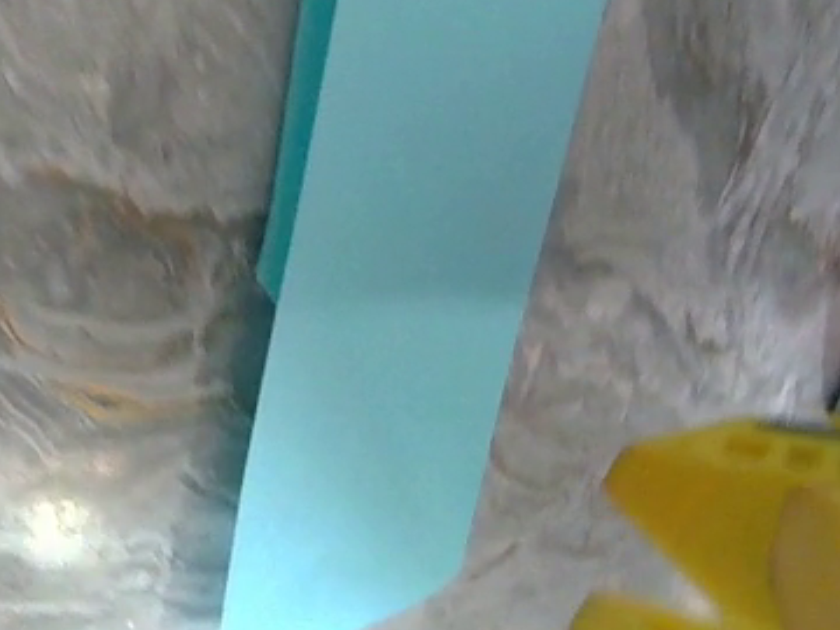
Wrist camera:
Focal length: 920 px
Query: Looking at the image, is the paper at (423, 246) situated on the gripper's left or right?
Result: right
Query: gripper pushed 2.3 inches where it points... still short of the paper at (423, 246)?
Result: Yes
